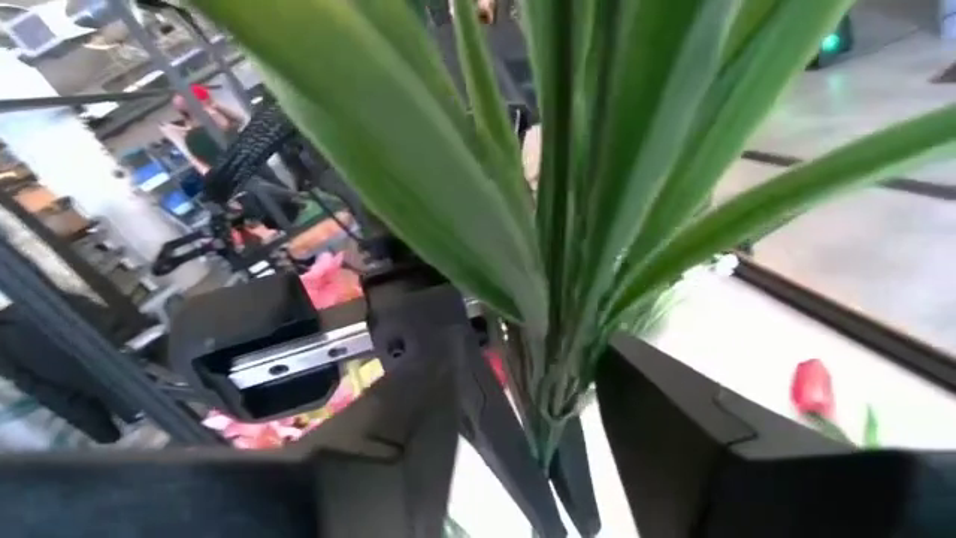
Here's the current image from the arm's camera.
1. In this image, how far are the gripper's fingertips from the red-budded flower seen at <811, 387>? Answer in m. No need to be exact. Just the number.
0.43
